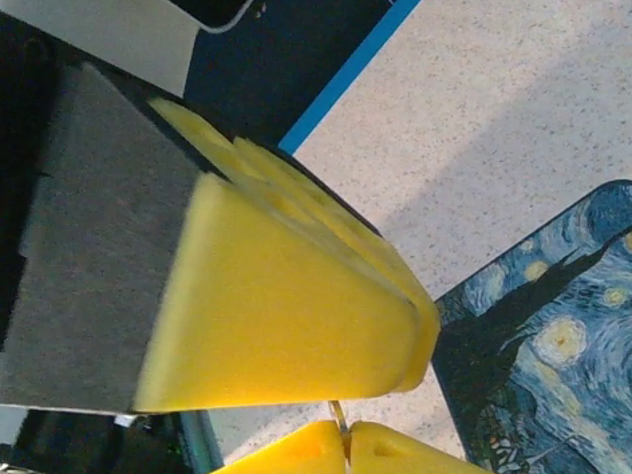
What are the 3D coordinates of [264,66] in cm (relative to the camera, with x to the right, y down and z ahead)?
(-6.7, -22.4, 70.1)

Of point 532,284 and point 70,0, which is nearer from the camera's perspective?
point 70,0

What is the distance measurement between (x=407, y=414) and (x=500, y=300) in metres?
0.13

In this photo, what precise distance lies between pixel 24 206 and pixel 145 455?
0.42 m

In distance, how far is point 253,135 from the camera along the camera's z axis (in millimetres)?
128

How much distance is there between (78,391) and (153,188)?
1.28 inches

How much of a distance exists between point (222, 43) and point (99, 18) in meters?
0.59

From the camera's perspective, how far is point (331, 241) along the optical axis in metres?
0.08

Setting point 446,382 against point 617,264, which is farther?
point 446,382

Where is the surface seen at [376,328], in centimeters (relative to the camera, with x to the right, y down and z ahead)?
(0.9, 1.4, 7.8)

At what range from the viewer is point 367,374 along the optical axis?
7.9cm

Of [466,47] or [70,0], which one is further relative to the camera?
[466,47]

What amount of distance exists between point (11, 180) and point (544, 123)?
15.30 inches

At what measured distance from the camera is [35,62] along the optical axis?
99 millimetres

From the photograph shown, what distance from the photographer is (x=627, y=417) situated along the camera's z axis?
0.614 feet

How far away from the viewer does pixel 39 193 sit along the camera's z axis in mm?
99

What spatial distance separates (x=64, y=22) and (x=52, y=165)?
0.04 m

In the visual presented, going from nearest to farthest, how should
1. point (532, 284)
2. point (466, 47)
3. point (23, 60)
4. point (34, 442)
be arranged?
point (23, 60), point (532, 284), point (34, 442), point (466, 47)

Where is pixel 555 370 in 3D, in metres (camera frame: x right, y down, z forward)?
(0.102, 0.057, 0.216)

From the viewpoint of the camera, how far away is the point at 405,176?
19.25 inches

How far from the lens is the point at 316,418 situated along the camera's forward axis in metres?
0.40

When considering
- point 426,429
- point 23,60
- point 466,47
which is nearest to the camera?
point 23,60

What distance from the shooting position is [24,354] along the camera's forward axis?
86mm
